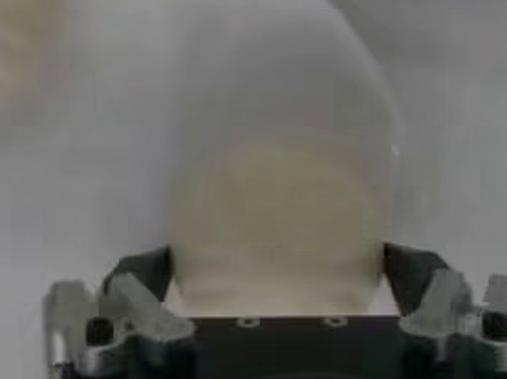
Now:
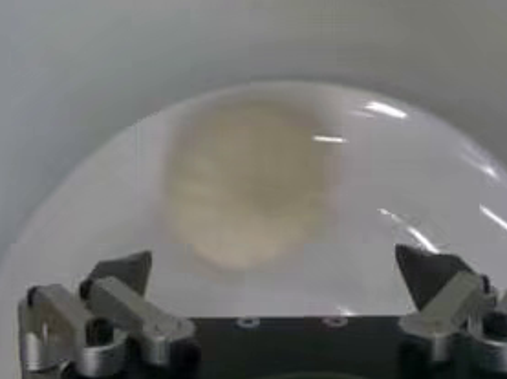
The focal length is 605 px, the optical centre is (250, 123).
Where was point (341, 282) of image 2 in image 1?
[86, 154]
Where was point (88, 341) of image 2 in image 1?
on the gripper
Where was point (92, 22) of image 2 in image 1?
out of view
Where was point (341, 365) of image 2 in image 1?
on the gripper
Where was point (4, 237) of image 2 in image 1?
out of view
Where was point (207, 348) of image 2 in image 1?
on the gripper
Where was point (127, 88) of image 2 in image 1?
out of view
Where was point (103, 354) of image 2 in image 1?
on the gripper
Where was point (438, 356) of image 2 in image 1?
on the gripper
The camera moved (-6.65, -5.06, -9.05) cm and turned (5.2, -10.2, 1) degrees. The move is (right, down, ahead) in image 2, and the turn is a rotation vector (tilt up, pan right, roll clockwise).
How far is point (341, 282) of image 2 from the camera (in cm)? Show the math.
In image 1: (86, 154)
Lens distortion: small
Without the rotation = (86, 154) rotated by (-5.2, 10.2, -1) degrees = (198, 210)
Disparity in x = 198 − 341 = -143 px
Pixels from centre = 198 − 250 = -52 px
Depth = (focal length × move right − pixels from centre × move ahead) ÷ disparity = (605 × (-6.65) − (-52) × (-9.05)) ÷ (-143) = (-4023.25 − 470.6) ÷ (-143) = -4493.85 ÷ (-143) = 31.4 cm
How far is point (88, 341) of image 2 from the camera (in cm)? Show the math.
In image 1: it moves with the camera, so can't triangulate
Estimated depth ≈ 14.7 cm
